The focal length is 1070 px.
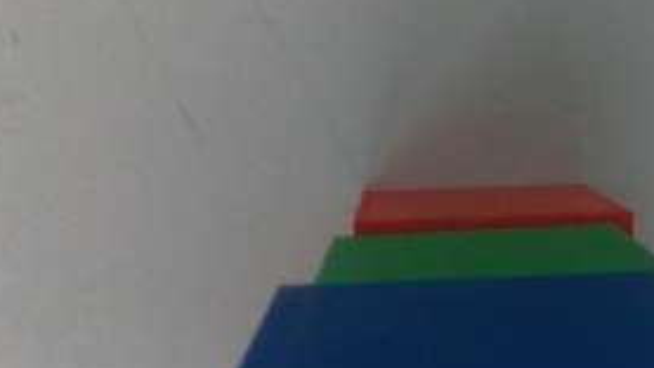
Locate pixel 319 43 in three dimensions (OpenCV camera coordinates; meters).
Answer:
(-0.001, -0.030, 0.233)

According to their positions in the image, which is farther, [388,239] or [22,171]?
[22,171]

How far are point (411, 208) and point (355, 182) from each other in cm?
1.6

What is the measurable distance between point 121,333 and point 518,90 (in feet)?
0.34

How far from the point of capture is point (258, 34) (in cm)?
23.5

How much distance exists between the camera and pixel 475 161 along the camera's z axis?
232 millimetres

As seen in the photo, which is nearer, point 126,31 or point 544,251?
point 544,251

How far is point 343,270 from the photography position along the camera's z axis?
18.7cm

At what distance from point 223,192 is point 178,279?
0.072 ft

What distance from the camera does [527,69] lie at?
0.751 feet

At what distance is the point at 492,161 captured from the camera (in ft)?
0.76

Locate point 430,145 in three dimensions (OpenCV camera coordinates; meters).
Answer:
(0.023, -0.009, 0.233)

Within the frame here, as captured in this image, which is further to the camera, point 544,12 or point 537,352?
point 544,12

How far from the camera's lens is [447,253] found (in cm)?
19.5

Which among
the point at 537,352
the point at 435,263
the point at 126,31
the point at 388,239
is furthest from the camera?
the point at 126,31

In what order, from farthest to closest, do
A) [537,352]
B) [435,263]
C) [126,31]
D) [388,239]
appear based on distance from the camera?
[126,31]
[388,239]
[435,263]
[537,352]

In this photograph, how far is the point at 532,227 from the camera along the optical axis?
0.21m

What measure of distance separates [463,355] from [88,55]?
5.82 inches

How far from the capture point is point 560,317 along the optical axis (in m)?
0.13

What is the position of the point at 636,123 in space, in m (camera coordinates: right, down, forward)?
(0.067, -0.013, 0.228)

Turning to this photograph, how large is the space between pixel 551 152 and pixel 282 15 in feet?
0.21

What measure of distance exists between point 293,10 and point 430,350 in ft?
0.42

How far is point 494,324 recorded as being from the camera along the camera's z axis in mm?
128
